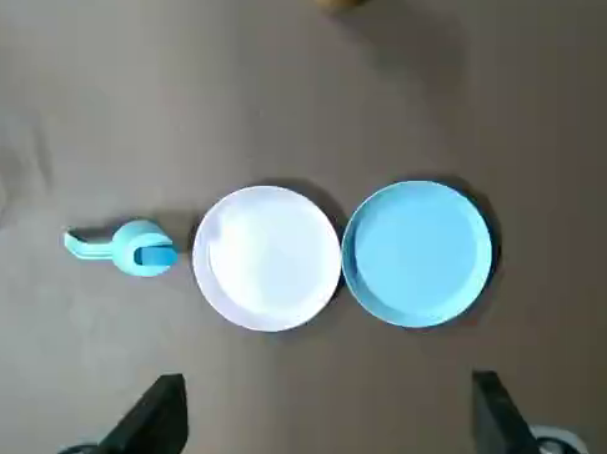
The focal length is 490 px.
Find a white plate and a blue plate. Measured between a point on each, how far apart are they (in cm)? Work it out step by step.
White plate: pixel (266, 248), depth: about 60.9 cm
Blue plate: pixel (416, 240), depth: about 60.0 cm
Offset across the image: about 18.8 cm
Depth offset = 60.9 - 60.0 = 0.9 cm
Straight-line distance = sqrt(offset across the image^2 + depth offset^2) = sqrt(18.8^2 + 0.9^2) = 18.8 cm
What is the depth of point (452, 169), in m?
0.592
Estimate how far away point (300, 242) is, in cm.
60.5
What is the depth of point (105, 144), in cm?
60.4
